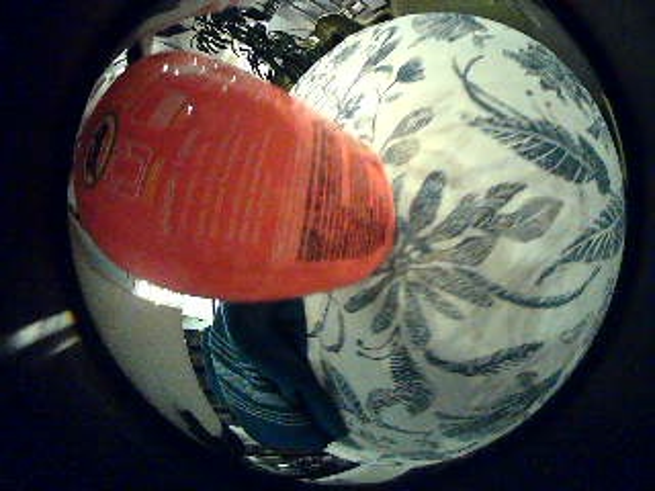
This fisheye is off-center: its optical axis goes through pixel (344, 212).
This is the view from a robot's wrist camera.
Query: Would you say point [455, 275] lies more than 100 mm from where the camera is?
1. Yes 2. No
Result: 2. No
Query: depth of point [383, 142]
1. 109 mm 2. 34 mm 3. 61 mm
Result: 1. 109 mm
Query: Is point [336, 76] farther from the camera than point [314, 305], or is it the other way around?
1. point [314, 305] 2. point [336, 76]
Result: 2. point [336, 76]
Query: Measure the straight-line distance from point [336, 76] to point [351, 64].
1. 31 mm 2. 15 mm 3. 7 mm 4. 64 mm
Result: 1. 31 mm
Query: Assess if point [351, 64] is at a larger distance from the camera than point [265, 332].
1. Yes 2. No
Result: 1. Yes
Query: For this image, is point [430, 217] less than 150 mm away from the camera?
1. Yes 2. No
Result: 1. Yes
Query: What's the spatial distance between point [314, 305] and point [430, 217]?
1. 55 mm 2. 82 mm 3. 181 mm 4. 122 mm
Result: 4. 122 mm
